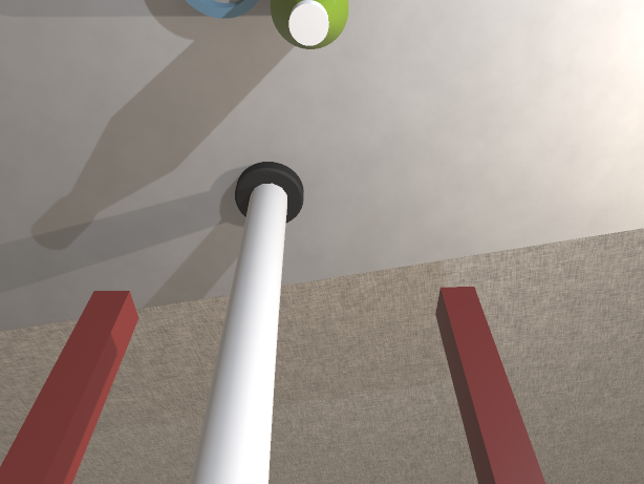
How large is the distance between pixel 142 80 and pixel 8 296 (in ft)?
1.417

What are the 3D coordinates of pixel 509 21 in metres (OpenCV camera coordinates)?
(0.207, -0.243, 0.540)

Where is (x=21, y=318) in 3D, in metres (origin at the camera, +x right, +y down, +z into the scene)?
(-0.477, 0.122, 0.808)

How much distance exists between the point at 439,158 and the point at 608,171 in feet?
0.767

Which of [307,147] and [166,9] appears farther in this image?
[307,147]

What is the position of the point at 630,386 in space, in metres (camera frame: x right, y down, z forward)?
(1.423, 0.667, 2.227)

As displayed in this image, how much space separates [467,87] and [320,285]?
4.281 feet

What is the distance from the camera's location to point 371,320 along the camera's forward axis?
6.387ft

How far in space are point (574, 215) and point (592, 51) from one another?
0.763ft

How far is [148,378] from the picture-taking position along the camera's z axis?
7.024 feet

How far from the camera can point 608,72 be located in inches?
22.59

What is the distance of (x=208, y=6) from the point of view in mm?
510

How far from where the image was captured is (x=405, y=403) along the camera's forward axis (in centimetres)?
227.7

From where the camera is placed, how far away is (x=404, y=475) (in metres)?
2.663

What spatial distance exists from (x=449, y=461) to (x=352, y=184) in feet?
7.780

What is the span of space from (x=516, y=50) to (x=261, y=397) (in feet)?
1.538

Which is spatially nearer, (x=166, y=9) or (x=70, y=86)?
(x=166, y=9)

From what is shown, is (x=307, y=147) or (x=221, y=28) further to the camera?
(x=307, y=147)

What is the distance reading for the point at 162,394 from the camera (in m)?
2.207

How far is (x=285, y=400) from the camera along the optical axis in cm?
224.9

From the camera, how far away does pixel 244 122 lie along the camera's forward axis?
24.02 inches
